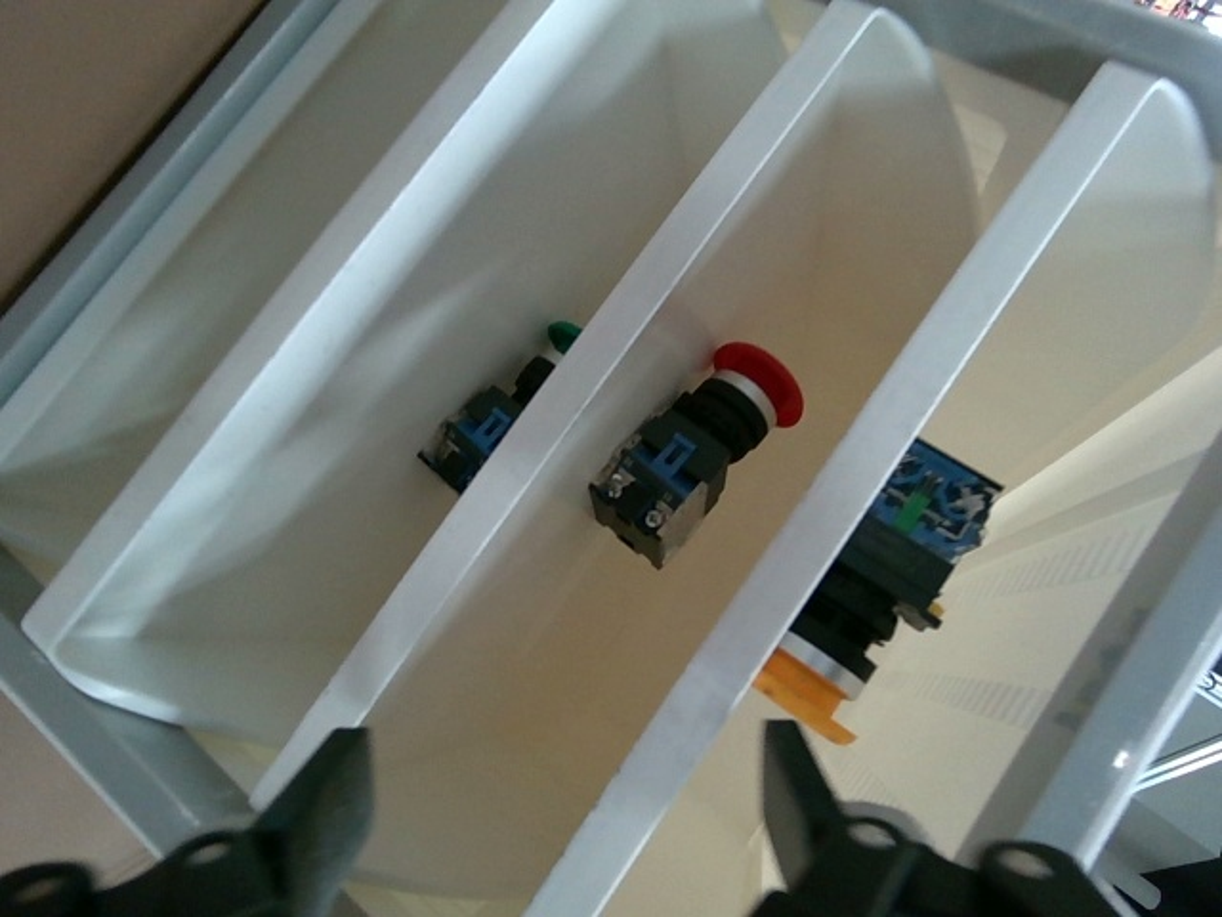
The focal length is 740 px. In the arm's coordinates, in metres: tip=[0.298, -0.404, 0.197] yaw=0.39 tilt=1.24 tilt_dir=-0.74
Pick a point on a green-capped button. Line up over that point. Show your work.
Green-capped button: pixel (493, 411)
Spot straight below the gripper: (249, 469)
Gap right in the picture ≈ 0.074 m
Gap up in the picture ≈ -0.060 m (as if seen from straight overhead; perspective puts the point's pixel above the landing spot)
Picture right, in the arm's axes = (cos(yaw), sin(yaw)) = (cos(0.39), sin(0.39)) = (0.925, 0.380)
Picture up, in the arm's axes = (-sin(yaw), cos(yaw)) = (-0.380, 0.925)
Move = gap right × picture right + gap up × picture up = 0.074 × (0.925, 0.380) + (-0.060) × (-0.380, 0.925) = (0.091, -0.027) m
Goal = tip + move = (0.298, -0.404) + (0.091, -0.027) = (0.389, -0.431) m
Distance to move = √(0.091² + (-0.027)²) = 0.095 m
Lined up to begin with (within 0.02 m)? 0.095 ≥ 0.02, so no
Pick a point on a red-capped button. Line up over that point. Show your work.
Red-capped button: pixel (692, 459)
Spot straight below the gripper: (249, 469)
Gap right in the picture ≈ 0.093 m
Gap up in the picture ≈ -0.039 m
Picture right, in the arm's axes = (cos(yaw), sin(yaw)) = (cos(0.39), sin(0.39)) = (0.925, 0.380)
Picture up, in the arm's axes = (-sin(yaw), cos(yaw)) = (-0.380, 0.925)
Move = gap right × picture right + gap up × picture up = 0.093 × (0.925, 0.380) + (-0.039) × (-0.380, 0.925) = (0.101, -0.001) m
Goal = tip + move = (0.298, -0.404) + (0.101, -0.001) = (0.399, -0.405) m
Distance to move = √(0.101² + (-0.001)²) = 0.101 m
Lined up to begin with (within 0.02 m)? 0.101 ≥ 0.02, so no
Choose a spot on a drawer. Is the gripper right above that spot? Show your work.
Drawer: pixel (1070, 554)
Spot straight below the gripper: (249, 469)
Gap right in the picture ≈ 0.128 m
Gap up in the picture ≈ -0.027 m
Picture right, in the arm's axes = (cos(yaw), sin(yaw)) = (cos(0.39), sin(0.39)) = (0.925, 0.380)
Picture up, in the arm's axes = (-sin(yaw), cos(yaw)) = (-0.380, 0.925)
Move = gap right × picture right + gap up × picture up = 0.128 × (0.925, 0.380) + (-0.027) × (-0.380, 0.925) = (0.129, 0.024) m
Goal = tip + move = (0.298, -0.404) + (0.129, 0.024) = (0.427, -0.380) m
Distance to move = √(0.129² + 0.024²) = 0.131 m
Lined up (within 0.02 m)? 0.131 ≥ 0.02, so no
